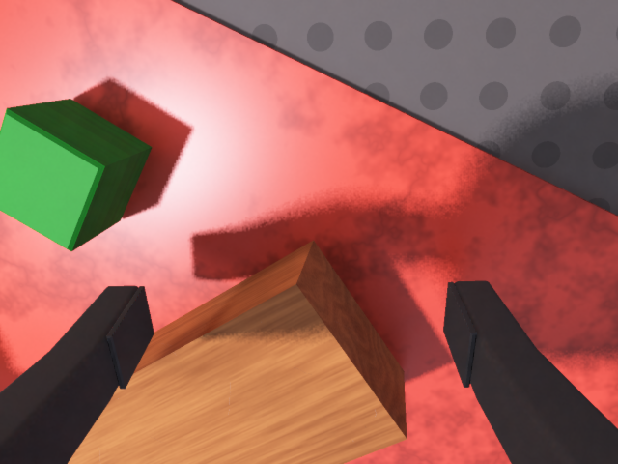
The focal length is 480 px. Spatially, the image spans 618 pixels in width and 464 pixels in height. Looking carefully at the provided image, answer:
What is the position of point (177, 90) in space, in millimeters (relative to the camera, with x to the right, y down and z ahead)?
(-39, -42, 141)

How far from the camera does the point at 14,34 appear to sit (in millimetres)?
143

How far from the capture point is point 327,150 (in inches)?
5.52

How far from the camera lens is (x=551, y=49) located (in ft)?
0.41

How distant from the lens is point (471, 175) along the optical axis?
136 mm

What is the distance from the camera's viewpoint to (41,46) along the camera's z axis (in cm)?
14.3

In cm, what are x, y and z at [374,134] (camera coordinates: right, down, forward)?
(1.9, -2.8, 13.7)

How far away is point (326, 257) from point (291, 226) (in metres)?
0.01

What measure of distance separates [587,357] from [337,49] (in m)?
0.12

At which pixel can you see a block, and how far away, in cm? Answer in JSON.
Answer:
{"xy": [259, 379], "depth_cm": 13.5}

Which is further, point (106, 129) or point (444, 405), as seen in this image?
point (444, 405)

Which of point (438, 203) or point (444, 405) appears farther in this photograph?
point (444, 405)

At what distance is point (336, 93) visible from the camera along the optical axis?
0.13 metres

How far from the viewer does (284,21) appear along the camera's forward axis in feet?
0.43

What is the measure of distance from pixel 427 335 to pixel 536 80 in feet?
0.27

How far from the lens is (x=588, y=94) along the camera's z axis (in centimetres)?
12.7

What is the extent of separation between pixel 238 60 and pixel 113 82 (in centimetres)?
4.0
